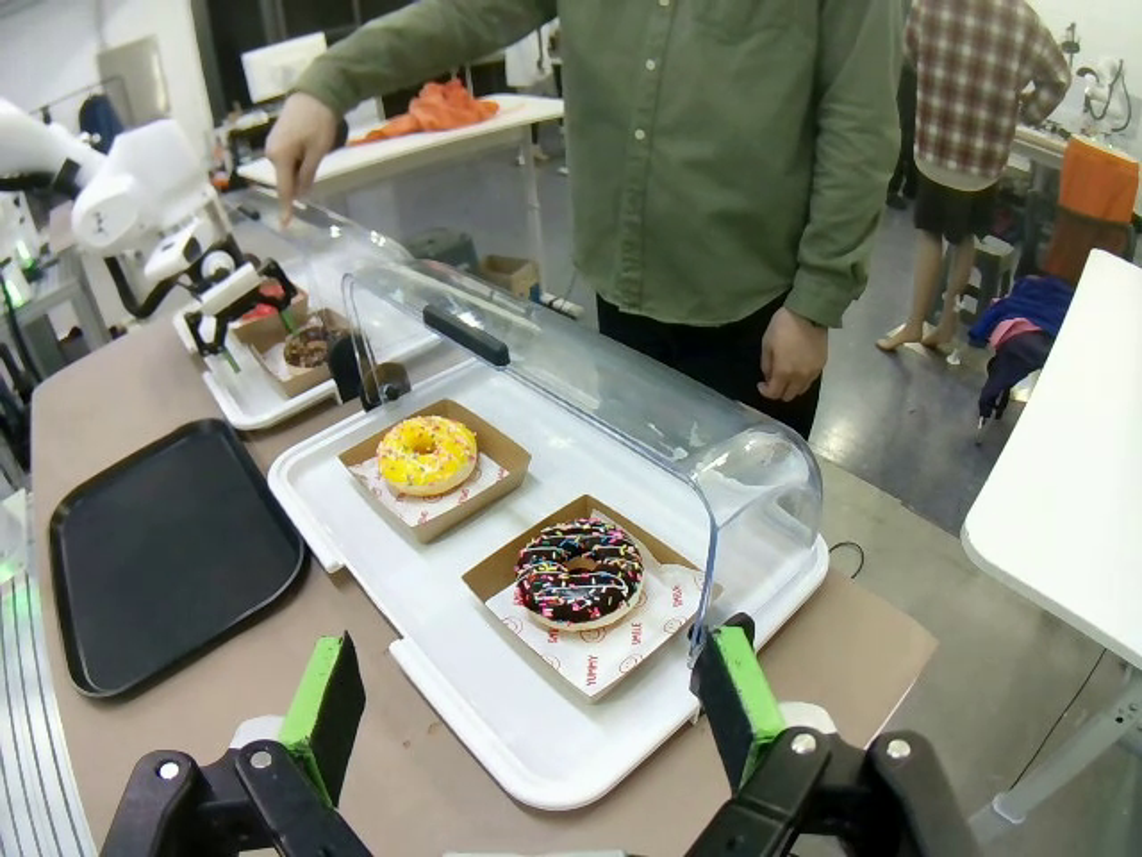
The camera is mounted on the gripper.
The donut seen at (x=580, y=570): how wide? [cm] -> 9.0cm
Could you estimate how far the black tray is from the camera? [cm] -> 55.4cm
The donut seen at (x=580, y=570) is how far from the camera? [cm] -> 45.6cm
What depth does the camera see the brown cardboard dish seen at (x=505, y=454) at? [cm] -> 59.4cm
